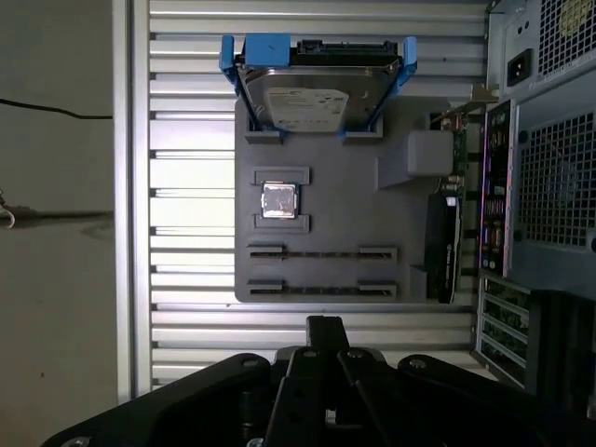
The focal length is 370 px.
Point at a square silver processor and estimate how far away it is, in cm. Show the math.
Location: (277, 196)
Edges: (261, 200), (297, 200)
Span in pixels = 297 - 261 = 36 px
True span ≈ 3.5 cm
Distance = focal length · true span / span in pixels = 370 · 3.5 / 36 = 36.0 cm
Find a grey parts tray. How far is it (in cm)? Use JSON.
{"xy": [352, 239], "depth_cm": 37.0}
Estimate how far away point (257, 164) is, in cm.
36.6
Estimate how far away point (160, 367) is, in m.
0.385
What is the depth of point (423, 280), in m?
0.345
